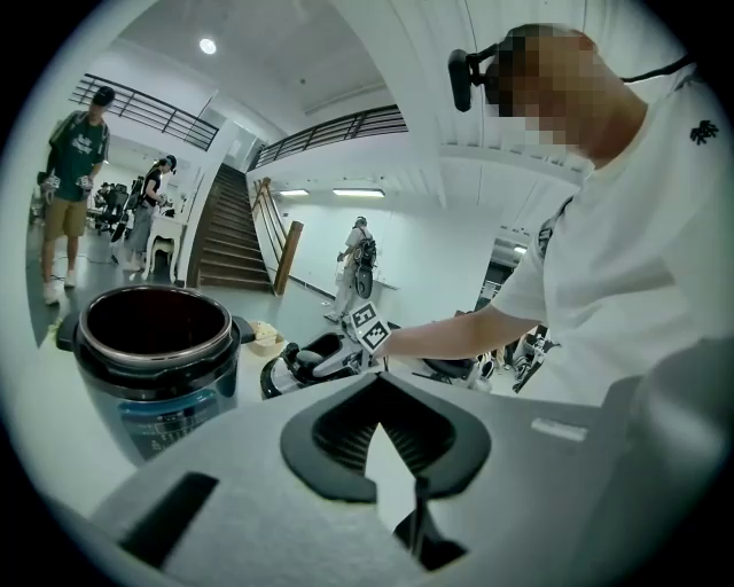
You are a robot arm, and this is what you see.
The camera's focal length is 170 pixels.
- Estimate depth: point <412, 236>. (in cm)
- 306 centimetres
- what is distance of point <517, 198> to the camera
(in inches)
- 76 inches
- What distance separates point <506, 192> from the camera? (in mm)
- 1925 millimetres
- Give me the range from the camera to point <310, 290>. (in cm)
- 386 centimetres
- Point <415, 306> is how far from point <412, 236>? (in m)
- 1.28 metres
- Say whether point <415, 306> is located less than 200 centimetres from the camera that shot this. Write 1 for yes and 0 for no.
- 0
